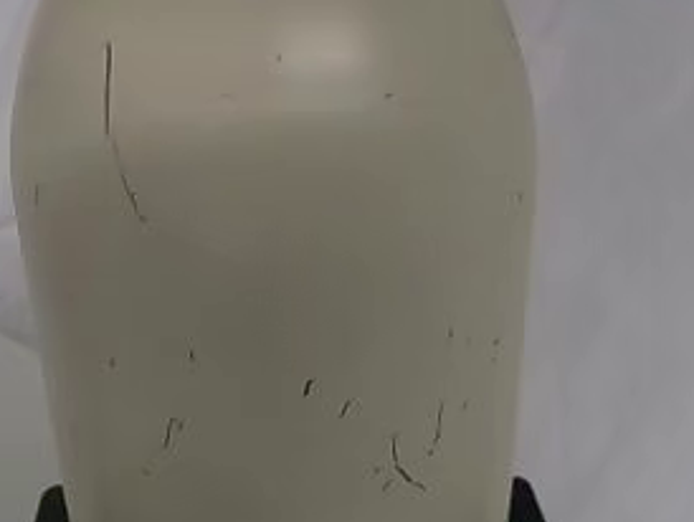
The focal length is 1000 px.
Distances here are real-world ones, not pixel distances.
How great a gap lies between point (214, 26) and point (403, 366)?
48 millimetres

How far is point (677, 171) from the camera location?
470 mm

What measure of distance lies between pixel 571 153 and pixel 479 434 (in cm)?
35.8

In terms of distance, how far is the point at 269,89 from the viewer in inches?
4.14

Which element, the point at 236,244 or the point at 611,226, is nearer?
the point at 236,244

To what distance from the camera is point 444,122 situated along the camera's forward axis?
11.3 cm

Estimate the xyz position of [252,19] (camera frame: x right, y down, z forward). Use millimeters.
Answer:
(-10, -26, 104)

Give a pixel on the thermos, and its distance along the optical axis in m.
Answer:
(272, 249), 0.112 m

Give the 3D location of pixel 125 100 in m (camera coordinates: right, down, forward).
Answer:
(-0.024, -0.018, 0.107)

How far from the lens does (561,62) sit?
18.52 inches

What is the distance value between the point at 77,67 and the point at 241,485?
0.188ft

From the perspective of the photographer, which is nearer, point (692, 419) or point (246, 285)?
point (246, 285)

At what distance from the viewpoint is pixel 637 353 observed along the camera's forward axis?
498mm

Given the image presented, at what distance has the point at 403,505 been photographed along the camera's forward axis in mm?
136

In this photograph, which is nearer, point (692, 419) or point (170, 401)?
point (170, 401)

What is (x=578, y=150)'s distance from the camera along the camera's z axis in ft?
1.569

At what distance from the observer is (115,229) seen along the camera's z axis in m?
0.114
